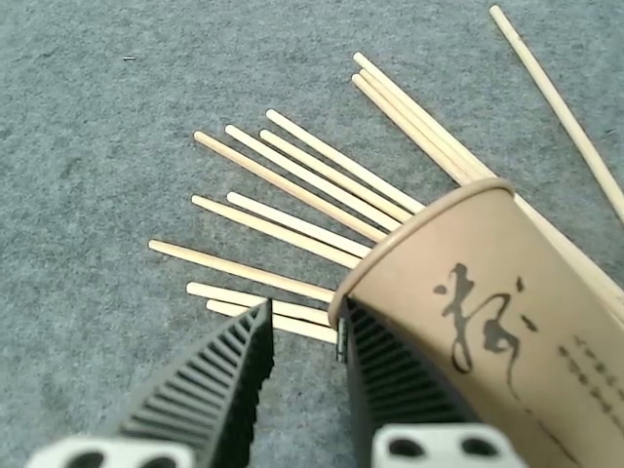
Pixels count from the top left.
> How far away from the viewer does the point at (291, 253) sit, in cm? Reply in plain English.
Depth: 20.6 cm.
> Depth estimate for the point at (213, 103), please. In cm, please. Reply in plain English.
Looks like 27.1 cm.
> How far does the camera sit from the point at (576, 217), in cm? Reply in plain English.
I'd say 19.2 cm.
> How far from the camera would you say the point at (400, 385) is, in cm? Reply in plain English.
Roughly 9.3 cm from the viewpoint.
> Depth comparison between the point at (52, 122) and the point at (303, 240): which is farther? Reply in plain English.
The more distant is the point at (52, 122).
